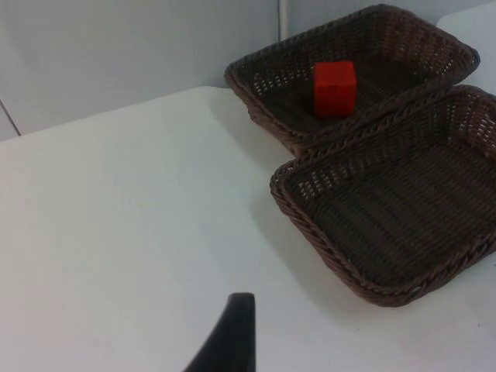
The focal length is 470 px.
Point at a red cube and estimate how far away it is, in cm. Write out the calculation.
Location: (335, 87)
Opposite edges: (334, 62), (336, 116)
Size in pixels = sqrt((336 - 334)^2 + (116 - 62)^2) = 54 px
Real size ≈ 6.8 cm
Distance = focal length * real size / size in pixels = 470 * 6.8 / 54 = 59.2 cm
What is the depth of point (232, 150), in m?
0.625
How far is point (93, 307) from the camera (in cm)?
49.0
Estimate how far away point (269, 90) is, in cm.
66.2
